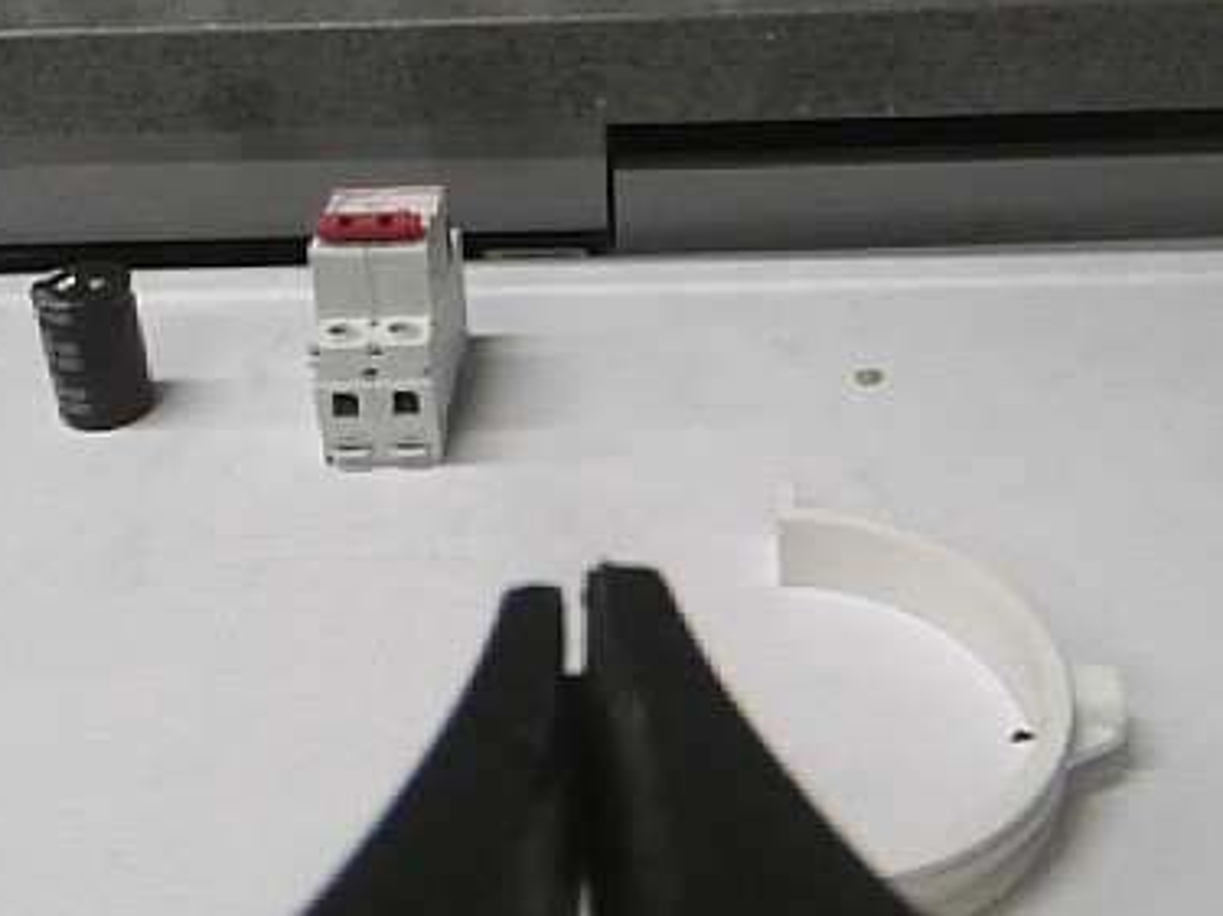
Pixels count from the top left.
Query: If each half of the frame held a separate inventory, which half's inventory, left or right, would contain the white switch block @ column 389, row 337?
Result: left
Query: If you number the objects in this photo along a horizontal line so that the white switch block @ column 389, row 337 gets a smaller number than the black cylinder @ column 96, row 350, do you start counting from the left or right?
Result: right
